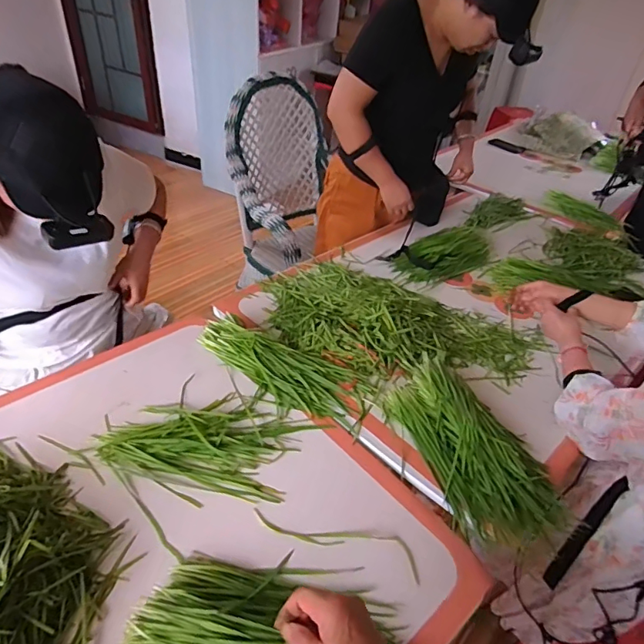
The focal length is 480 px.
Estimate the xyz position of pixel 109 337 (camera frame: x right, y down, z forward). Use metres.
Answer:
(-0.505, 0.036, 1.144)

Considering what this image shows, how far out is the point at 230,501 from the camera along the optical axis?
764mm

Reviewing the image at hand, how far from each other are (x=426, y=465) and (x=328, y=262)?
27.08 inches

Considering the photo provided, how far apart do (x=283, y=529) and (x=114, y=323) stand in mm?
674

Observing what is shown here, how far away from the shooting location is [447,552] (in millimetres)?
721

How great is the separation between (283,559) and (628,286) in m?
1.26

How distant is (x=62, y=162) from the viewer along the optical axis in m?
0.76

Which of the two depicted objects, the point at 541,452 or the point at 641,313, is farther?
the point at 641,313

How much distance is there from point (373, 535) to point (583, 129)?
2495mm

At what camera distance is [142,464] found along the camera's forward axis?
79.6 centimetres

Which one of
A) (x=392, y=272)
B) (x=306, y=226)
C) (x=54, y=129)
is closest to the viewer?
(x=54, y=129)

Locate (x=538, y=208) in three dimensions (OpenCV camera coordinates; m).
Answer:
(0.808, -0.425, 1.799)

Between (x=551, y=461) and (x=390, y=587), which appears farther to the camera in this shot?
(x=551, y=461)

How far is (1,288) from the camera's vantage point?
92.8cm

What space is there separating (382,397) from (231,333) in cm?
34.0

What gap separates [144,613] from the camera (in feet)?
1.93

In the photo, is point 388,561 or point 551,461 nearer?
point 388,561

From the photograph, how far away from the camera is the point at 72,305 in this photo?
3.477 ft

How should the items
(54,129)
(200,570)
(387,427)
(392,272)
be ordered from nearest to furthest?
(200,570) → (54,129) → (387,427) → (392,272)

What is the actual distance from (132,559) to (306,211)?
1.79 meters

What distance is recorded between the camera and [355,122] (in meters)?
1.33

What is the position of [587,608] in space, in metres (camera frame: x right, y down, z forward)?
(0.555, 0.600, 1.006)

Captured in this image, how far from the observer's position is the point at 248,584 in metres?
0.65
